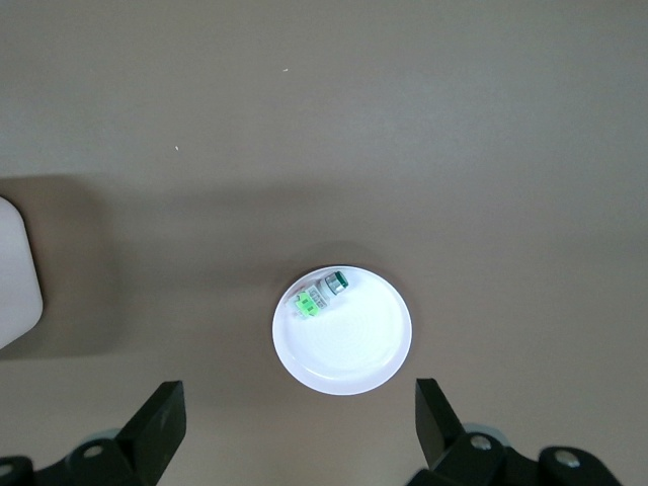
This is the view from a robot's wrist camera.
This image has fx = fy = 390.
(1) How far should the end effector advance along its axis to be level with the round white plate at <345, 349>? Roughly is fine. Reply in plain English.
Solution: The axial distance from the jaws to the round white plate at <345, 349> is 36cm.
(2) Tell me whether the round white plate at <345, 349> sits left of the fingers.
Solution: No
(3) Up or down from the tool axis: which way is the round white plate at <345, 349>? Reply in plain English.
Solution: To aim directly at the round white plate at <345, 349>, the end effector must shift, in its own frame, down.
